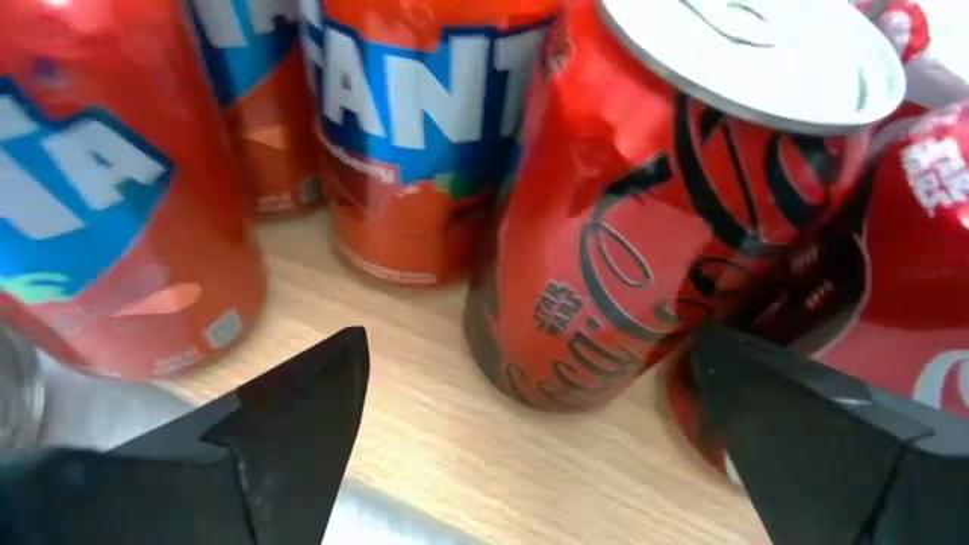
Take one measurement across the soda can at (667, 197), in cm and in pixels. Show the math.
True span ≈ 5.5 cm
Opposite edges: (523, 154), (800, 237)
Span in the image = √((800 − 523)² + (237 − 154)²) = 289 px
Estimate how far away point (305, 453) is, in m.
0.08
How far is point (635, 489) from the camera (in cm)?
16.5
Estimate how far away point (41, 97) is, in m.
0.07
